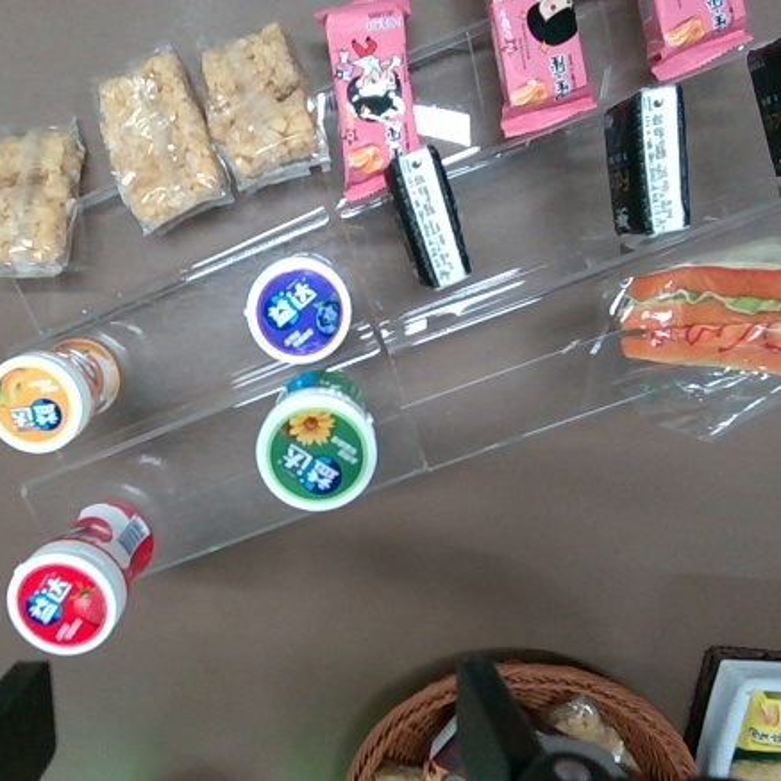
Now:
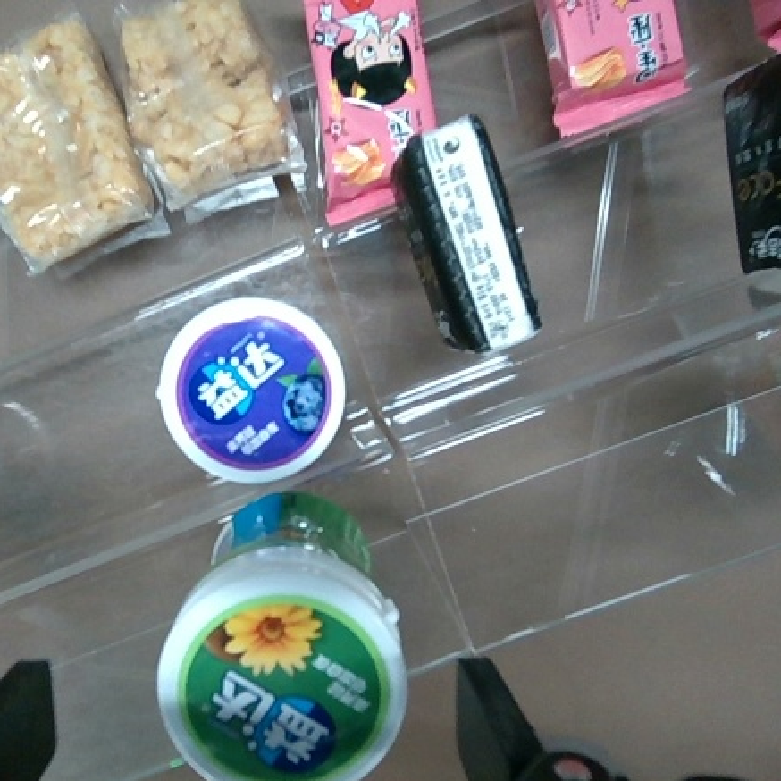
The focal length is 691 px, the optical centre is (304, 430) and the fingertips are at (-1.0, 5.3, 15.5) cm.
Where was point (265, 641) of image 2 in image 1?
[308, 428]
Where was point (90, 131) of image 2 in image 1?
[184, 135]
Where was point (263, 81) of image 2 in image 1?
[301, 99]
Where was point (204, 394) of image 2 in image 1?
[271, 312]
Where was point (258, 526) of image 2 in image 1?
[301, 384]
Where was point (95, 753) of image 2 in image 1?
[205, 527]
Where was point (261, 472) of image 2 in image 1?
[304, 357]
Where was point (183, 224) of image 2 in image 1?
[244, 196]
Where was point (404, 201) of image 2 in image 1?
[390, 193]
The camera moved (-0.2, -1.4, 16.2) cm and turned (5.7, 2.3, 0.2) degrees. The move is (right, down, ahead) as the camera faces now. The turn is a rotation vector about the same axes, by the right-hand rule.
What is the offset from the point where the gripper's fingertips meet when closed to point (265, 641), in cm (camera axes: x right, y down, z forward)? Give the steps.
Same point in image 1: (308, 428)
Lens distortion: small
Without the rotation = (308, 428) rotated by (-5.7, -2.3, -0.2) degrees = (280, 497)
Parallax in y = 497 - 641 = -144 px
Pixels from centre = 497 - 430 = 67 px
Depth = (focal length * move down - pixels from centre * move ahead) / parallax = (691 * (-1.4) - 67 * 16.2) / (-144) = (-967.4 - 1085.4) / (-144) = -2052.8 / (-144) = 14.3 cm
Right of the camera = (x - centre x) * depth / focal length = (265 - 304) * 14.3 / 691 = -0.8 cm
Down from the camera = (y - centre y) * depth / focal length = (641 - 430) * 14.3 / 691 = 4.4 cm
Offset = (right, down, depth) - fingertips = (-0.8, 4.4, 14.3) - (-1.0, 5.3, 15.5) = (0.2, -0.9, -1.2) cm
Would the fingertips close on that exact spot? maybe
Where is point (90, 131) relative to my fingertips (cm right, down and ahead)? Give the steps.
Same point in image 1: (184, 135)
Lens distortion: small
Without the rotation = (184, 135) rotated by (-5.7, -2.3, -0.2) degrees = (159, 212)
Parallax in y = 212 - 131 = 81 px
Pixels from centre = 212 - 430 = -218 px
Depth = (focal length * move down - pixels from centre * move ahead) / parallax = (691 * (-1.4) - (-218) * 16.2) / 81 = (-967.4 - (-3531.6)) / 81 = 2564.2 / 81 = 31.7 cm
Right of the camera ~ -9.9 cm
Down from the camera ~ -13.8 cm
Offset = (right, down, depth) - fingertips = (-9.9, -13.8, 31.7) - (-1.0, 5.3, 15.5) = (-8.9, -19.1, 16.2) cm
Would the fingertips close on that exact spot? no
